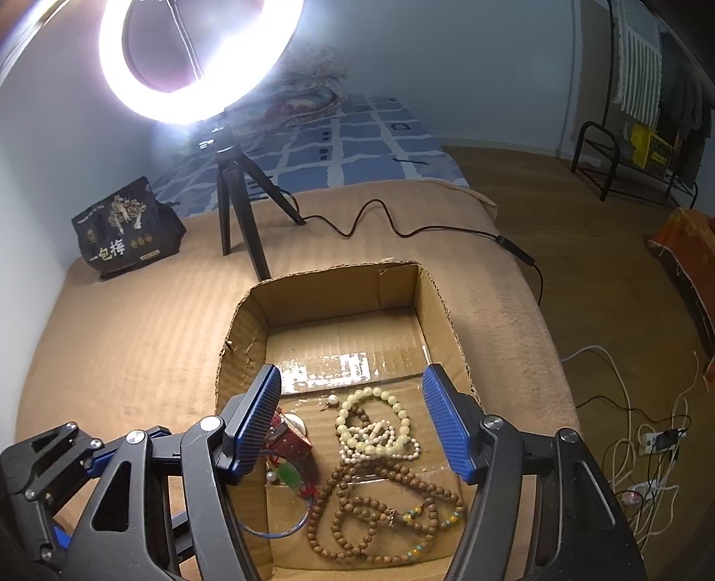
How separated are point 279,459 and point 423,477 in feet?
0.387

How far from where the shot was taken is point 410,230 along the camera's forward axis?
1.206 ft

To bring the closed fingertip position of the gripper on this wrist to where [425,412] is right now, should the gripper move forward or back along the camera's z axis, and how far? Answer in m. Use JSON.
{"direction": "forward", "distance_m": 0.080}

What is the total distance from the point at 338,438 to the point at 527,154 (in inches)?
73.88

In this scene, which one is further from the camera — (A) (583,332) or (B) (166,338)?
(A) (583,332)

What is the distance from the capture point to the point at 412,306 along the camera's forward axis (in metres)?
0.276

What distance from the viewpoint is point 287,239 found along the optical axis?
390mm

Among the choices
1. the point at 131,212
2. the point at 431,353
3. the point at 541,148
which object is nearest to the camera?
the point at 431,353

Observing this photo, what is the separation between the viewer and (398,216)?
39.1 centimetres

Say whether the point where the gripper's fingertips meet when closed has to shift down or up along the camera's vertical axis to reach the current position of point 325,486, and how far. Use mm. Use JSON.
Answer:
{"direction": "down", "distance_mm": 108}

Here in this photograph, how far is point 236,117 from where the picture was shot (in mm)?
810

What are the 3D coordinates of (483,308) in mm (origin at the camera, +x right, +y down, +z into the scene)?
(143, 12, 276)

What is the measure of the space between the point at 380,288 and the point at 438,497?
190 mm

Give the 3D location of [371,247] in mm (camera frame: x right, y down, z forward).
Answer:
(26, -64, 353)

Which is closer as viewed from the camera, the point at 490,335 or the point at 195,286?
the point at 490,335

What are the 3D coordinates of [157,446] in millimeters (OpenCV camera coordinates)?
(-62, 48, 62)

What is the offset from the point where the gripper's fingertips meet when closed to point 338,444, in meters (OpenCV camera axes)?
(-0.011, 0.083, 0.072)

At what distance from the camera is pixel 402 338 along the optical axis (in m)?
0.254

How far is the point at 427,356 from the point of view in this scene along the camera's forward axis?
238 mm

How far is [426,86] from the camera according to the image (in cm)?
111.7

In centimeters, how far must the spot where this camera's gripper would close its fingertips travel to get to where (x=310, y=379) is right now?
12.3

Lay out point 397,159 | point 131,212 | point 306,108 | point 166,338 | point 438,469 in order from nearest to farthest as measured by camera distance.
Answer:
point 438,469
point 166,338
point 131,212
point 397,159
point 306,108

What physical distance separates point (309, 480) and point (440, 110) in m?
1.666

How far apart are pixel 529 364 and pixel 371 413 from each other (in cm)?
16.5

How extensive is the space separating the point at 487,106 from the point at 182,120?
162.8 cm

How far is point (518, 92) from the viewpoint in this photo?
40.90 inches

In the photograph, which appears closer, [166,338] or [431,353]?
[431,353]
